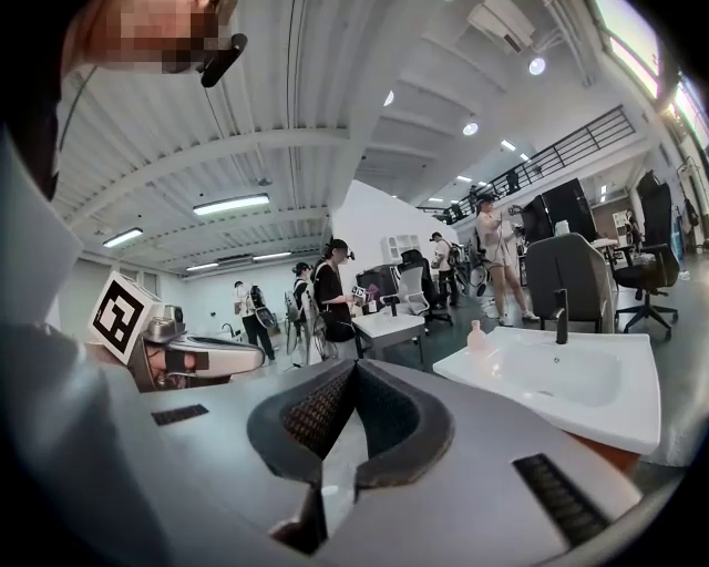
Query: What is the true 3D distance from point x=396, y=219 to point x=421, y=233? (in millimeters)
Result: 836 millimeters
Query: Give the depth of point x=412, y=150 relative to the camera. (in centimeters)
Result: 589.2 centimeters
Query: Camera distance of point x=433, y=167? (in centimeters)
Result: 668.2 centimeters
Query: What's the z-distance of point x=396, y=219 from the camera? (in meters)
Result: 4.333 meters
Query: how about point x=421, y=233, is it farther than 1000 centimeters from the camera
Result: nope
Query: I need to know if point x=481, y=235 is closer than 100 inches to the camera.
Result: yep
